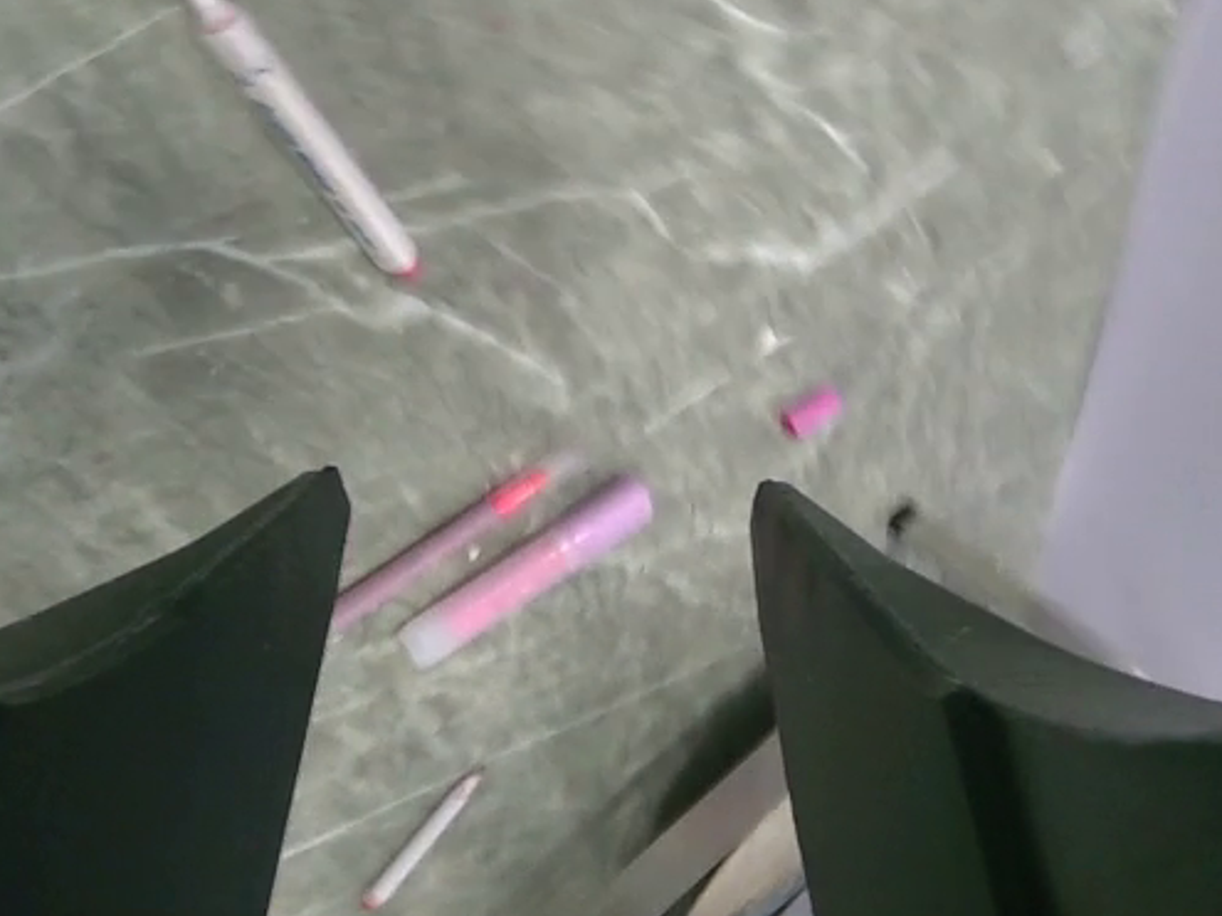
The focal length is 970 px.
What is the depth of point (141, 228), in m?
0.25
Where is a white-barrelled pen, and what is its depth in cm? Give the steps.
Pixel: (455, 801)
Endpoints: (368, 907), (480, 772)
Size in pixels = sqrt((480 - 368)^2 + (907 - 772)^2) = 175 px
Actual size ≈ 8.5 cm
Distance = focal length * actual size / size in pixels = 970 * 8.5 / 175 = 47.1 cm
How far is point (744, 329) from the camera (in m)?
0.42
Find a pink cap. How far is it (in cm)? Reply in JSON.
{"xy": [818, 406], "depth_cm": 47.4}
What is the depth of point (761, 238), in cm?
39.6
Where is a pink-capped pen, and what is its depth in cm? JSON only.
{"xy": [504, 499], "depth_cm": 37.2}
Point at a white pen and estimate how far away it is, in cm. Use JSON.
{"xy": [230, 30], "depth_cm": 23.7}
